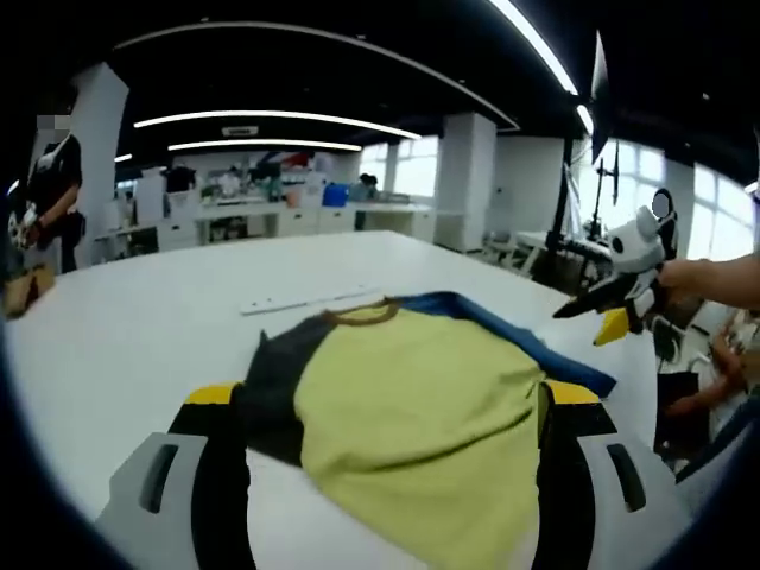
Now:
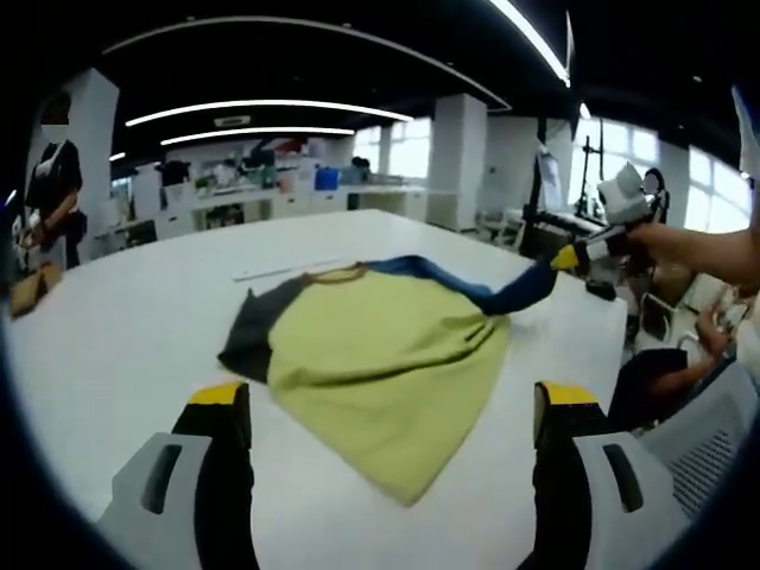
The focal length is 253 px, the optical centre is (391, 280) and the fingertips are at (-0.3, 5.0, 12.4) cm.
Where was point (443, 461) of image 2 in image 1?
[513, 544]
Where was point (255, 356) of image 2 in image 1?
[282, 431]
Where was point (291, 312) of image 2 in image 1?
[317, 366]
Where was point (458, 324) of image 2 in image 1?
[515, 380]
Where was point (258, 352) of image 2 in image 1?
[284, 423]
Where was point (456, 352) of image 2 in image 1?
[519, 414]
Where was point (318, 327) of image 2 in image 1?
[353, 387]
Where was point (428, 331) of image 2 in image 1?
[485, 392]
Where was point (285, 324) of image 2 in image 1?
[312, 383]
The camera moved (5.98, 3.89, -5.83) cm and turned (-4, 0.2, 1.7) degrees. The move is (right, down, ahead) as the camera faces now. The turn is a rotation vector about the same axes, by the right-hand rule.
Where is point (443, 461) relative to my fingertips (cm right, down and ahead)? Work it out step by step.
Match in image 1: (513, 544)
Lens distortion: too large to triangulate
Estimated depth ≈ 16.3 cm
Right of the camera ≈ 4.3 cm
Down from the camera ≈ 14.7 cm
Offset = (right, down, depth) - fingertips = (4.3, 14.7, 16.3) - (-0.3, 5.0, 12.4) = (4.6, 9.7, 3.9) cm
Would closing now pinch that exact spot? no
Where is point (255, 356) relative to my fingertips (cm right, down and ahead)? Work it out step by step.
Match in image 1: (282, 431)
Lens distortion: too large to triangulate
Estimated depth ≈ 26.1 cm
Right of the camera ≈ -16.2 cm
Down from the camera ≈ 9.2 cm
Offset = (right, down, depth) - fingertips = (-16.2, 9.2, 26.1) - (-0.3, 5.0, 12.4) = (-15.9, 4.2, 13.7) cm
Would closing now pinch that exact spot? no
